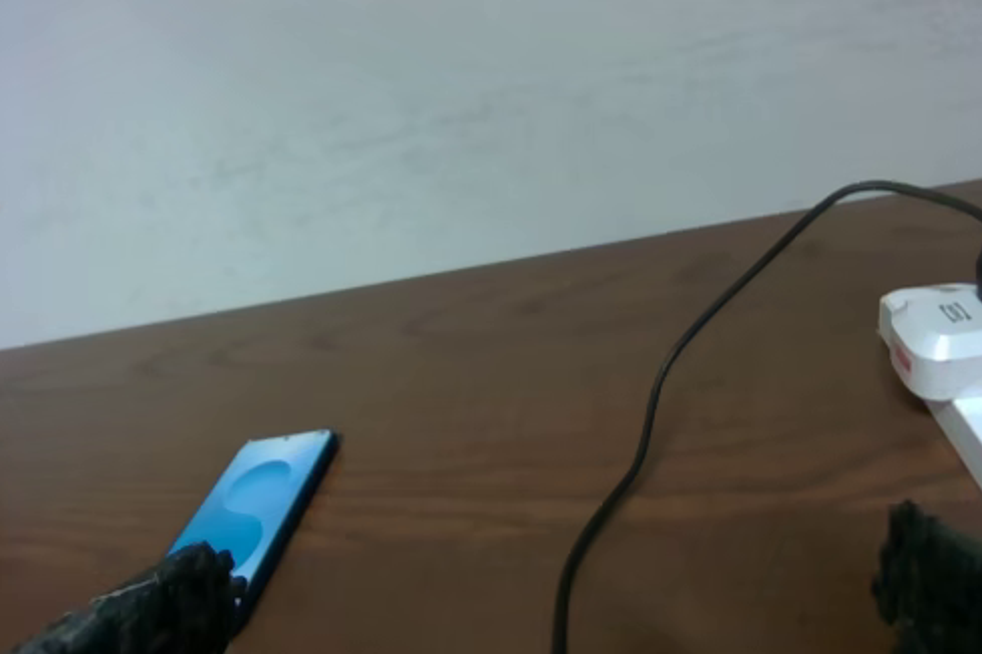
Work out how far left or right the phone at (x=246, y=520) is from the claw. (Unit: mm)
From here, 170 mm left.

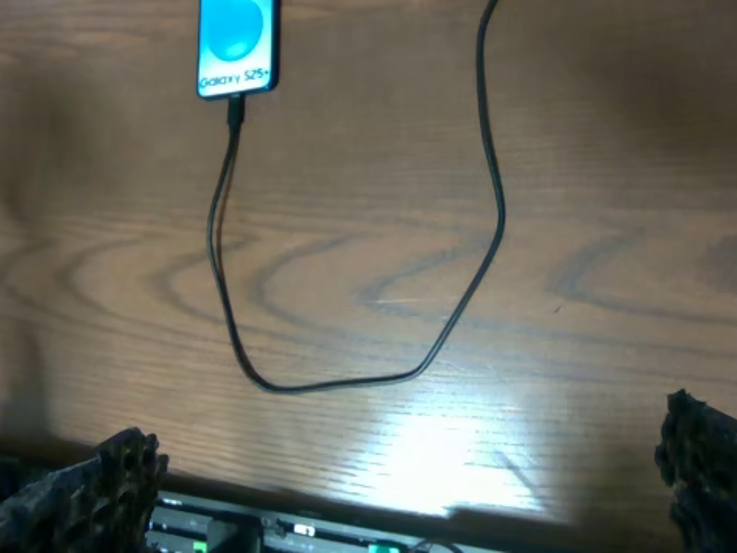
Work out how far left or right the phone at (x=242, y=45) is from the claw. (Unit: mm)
From here, 122 mm left.

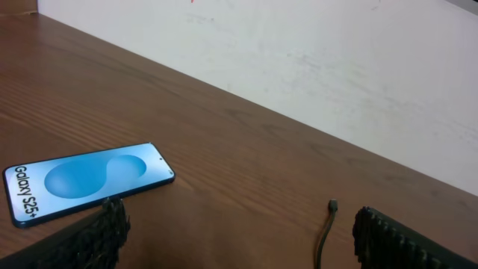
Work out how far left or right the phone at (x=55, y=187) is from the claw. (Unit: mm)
From here, 187 mm left.

